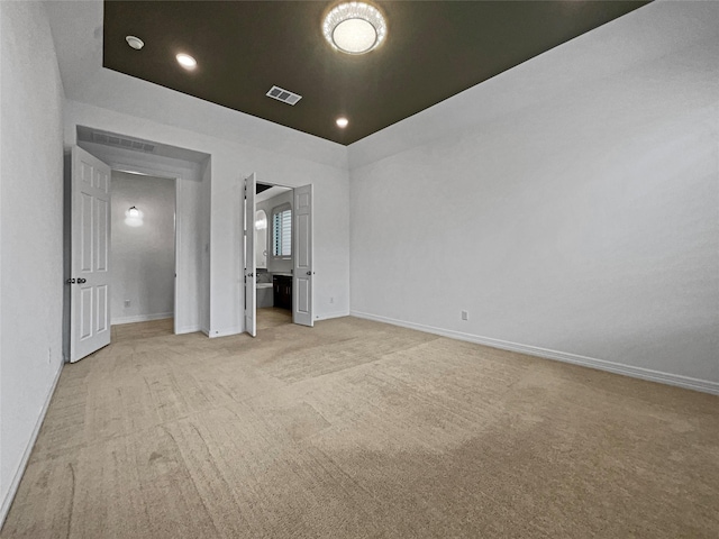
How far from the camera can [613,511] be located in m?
1.37

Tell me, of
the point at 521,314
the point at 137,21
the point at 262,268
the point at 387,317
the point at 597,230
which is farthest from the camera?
the point at 262,268

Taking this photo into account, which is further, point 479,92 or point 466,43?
point 479,92

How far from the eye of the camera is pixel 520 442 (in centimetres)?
189

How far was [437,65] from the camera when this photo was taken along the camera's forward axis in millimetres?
3242

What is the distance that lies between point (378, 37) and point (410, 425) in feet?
10.6

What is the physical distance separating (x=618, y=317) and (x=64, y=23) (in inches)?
227

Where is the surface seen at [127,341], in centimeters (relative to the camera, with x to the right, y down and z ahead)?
(-322, 101, 419)

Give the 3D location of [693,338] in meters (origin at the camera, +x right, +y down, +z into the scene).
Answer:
(2.98, 0.62, 2.69)

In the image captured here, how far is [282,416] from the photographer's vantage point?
220 centimetres

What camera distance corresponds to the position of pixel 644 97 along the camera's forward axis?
2.90 metres

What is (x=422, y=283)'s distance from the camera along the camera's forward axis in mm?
4895

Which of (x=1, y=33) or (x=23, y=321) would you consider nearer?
(x=1, y=33)

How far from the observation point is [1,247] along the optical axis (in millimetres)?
1415

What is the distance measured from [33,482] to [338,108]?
4.47 meters

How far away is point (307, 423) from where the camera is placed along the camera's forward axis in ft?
6.88

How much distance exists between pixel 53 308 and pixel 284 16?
10.8 ft

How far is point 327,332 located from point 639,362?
12.2ft

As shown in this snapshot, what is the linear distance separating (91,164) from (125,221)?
2428mm

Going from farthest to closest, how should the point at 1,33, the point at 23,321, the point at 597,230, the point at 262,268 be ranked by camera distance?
the point at 262,268
the point at 597,230
the point at 23,321
the point at 1,33

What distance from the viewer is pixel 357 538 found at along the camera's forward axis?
1228 mm

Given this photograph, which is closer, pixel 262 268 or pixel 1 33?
pixel 1 33

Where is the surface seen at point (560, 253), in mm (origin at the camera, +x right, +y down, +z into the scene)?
(2298, -187, 3455)
